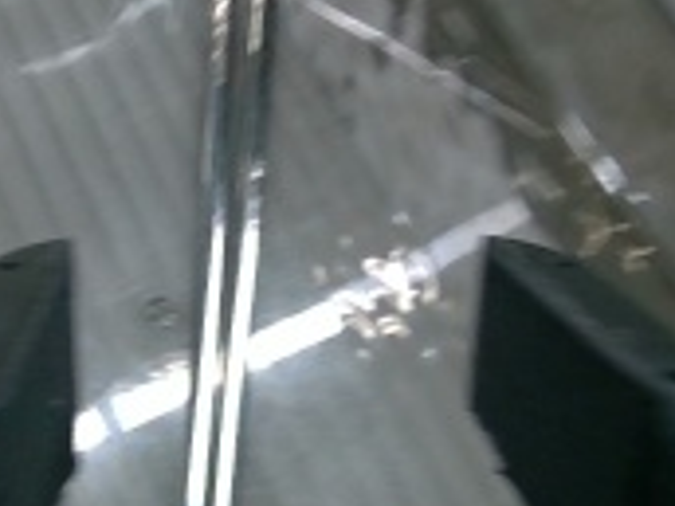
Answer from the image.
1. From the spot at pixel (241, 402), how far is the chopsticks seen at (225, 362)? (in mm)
approx. 10mm
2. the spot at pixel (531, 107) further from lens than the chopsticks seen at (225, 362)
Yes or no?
no
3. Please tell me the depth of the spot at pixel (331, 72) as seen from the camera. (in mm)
approx. 248mm
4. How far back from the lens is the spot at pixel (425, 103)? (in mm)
approx. 215mm
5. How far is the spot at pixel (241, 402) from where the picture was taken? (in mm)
approx. 211mm
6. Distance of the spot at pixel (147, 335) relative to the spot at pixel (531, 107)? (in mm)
approx. 105mm
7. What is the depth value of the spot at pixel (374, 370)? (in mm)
approx. 224mm
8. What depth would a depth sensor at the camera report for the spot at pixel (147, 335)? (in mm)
approx. 212mm
